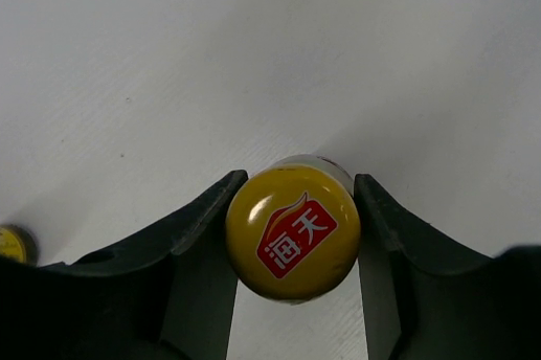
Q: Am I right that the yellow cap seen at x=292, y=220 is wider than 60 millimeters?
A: No
